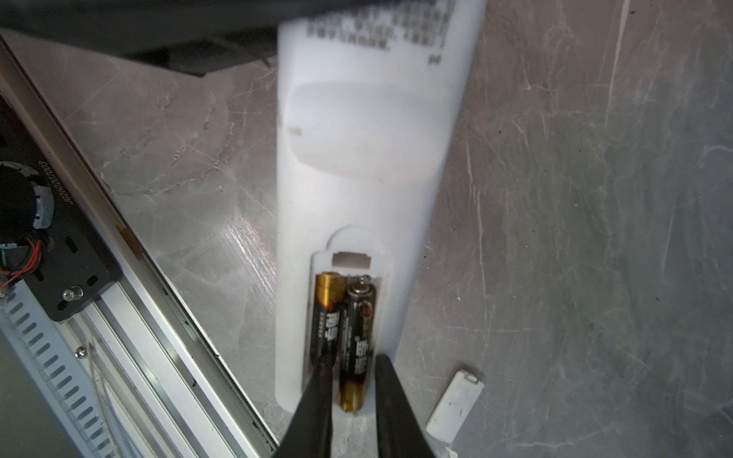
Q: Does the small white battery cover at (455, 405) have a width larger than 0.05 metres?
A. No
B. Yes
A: A.
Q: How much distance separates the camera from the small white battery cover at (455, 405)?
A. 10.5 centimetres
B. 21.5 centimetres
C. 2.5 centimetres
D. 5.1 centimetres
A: B.
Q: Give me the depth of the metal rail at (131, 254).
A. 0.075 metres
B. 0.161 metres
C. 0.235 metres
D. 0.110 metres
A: C.
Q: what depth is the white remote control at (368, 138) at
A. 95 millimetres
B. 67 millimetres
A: B.
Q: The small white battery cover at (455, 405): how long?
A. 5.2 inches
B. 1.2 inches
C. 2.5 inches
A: C.
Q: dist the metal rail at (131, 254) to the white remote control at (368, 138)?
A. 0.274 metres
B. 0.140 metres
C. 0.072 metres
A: A.
